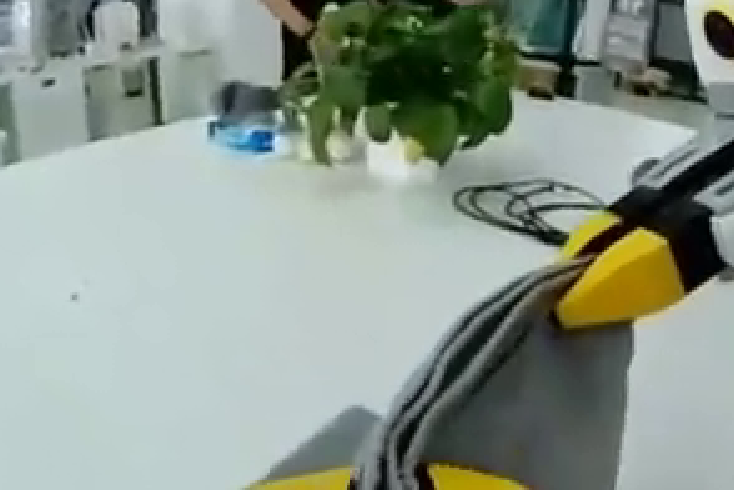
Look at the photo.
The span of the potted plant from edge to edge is 9 in.
